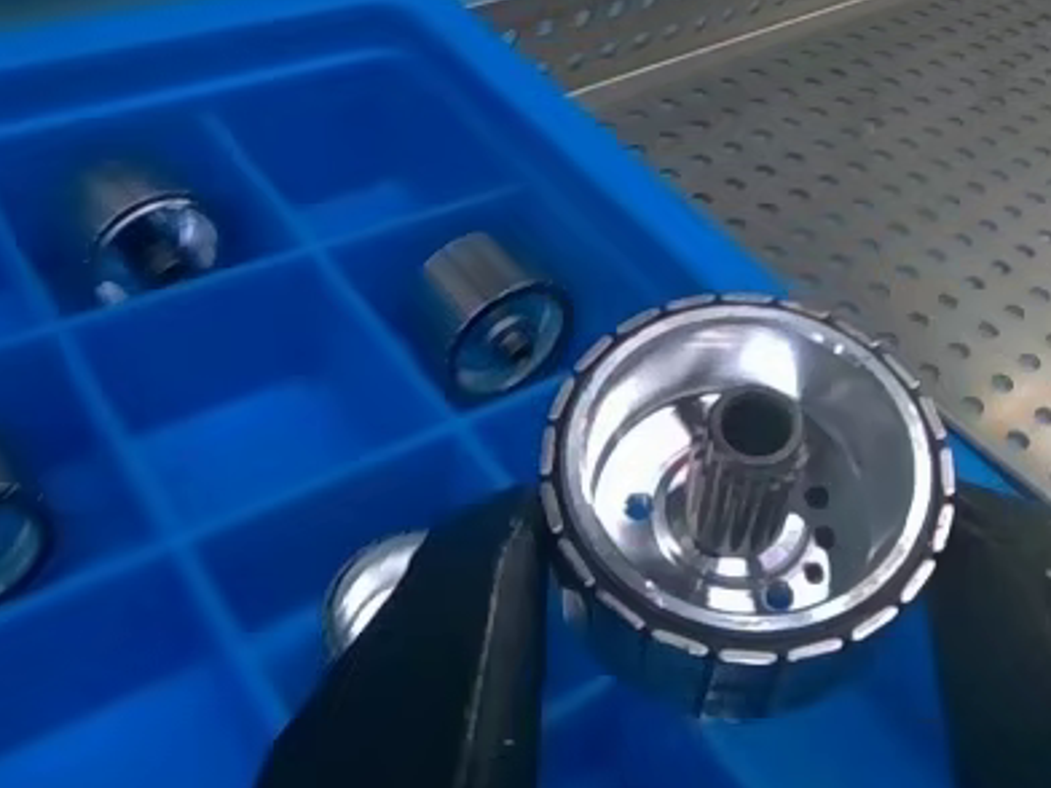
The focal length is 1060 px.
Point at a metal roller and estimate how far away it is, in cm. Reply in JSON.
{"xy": [752, 483], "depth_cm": 8.9}
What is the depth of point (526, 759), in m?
0.080
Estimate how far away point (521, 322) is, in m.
0.220
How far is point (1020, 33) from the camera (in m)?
0.432
